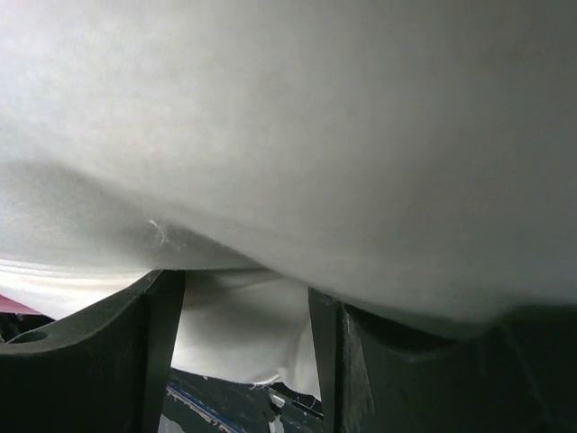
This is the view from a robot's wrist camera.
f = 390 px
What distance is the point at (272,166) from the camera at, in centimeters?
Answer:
8.3cm
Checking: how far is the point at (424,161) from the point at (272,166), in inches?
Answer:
1.2in
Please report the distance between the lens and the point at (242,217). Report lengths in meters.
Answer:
0.095m
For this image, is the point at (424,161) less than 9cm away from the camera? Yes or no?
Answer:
yes
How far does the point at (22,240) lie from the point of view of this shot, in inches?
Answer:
5.0in
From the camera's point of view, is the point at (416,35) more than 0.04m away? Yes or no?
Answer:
yes
